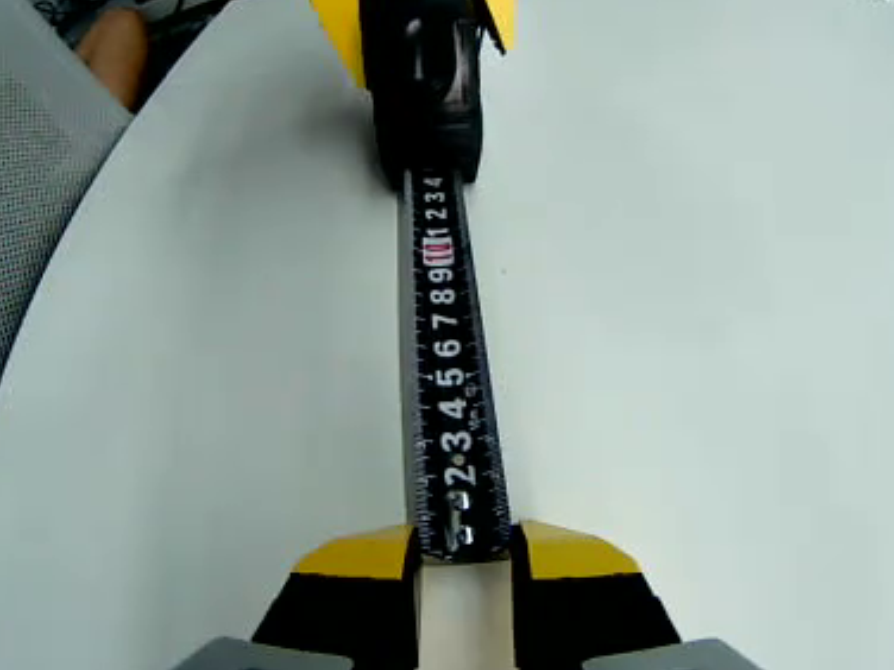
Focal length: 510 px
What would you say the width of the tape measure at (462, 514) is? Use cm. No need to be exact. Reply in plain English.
Just about 2 cm.
